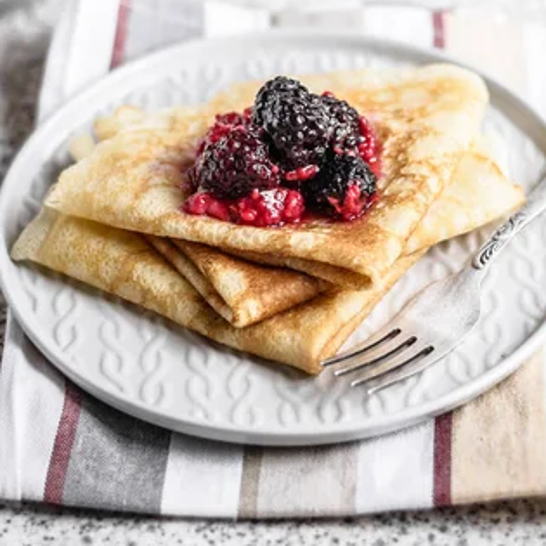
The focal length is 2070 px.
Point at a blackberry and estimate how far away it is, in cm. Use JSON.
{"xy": [233, 163], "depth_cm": 65.2}
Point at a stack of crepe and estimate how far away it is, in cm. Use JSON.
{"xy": [273, 262], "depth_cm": 64.3}
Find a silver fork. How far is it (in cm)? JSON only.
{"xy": [465, 288], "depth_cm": 65.7}
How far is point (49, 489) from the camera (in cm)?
61.5
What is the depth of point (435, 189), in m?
0.659
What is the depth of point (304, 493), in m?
0.613
